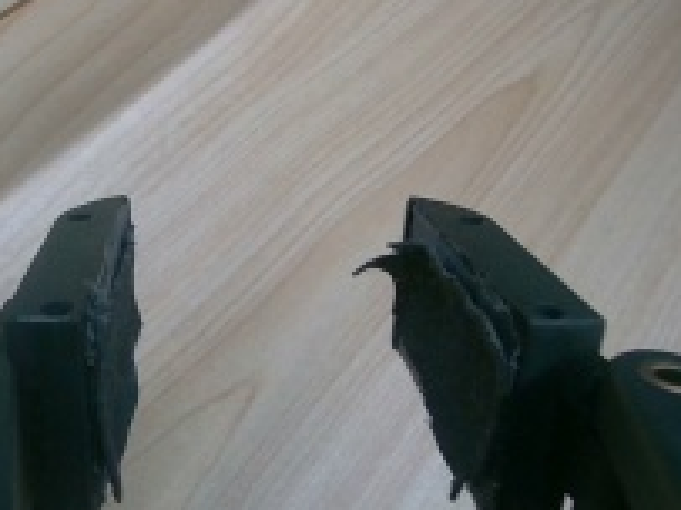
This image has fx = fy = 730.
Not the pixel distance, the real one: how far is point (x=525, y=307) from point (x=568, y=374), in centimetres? Around 0.8 centimetres, point to point.
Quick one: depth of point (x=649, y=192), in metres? 0.243 metres, roughly.
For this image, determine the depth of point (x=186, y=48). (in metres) 0.207 metres or so.
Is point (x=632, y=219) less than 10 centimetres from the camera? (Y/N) N
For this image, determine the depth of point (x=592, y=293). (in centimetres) Maybe 21.7 centimetres.
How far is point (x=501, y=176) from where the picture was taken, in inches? 8.9 inches or so.
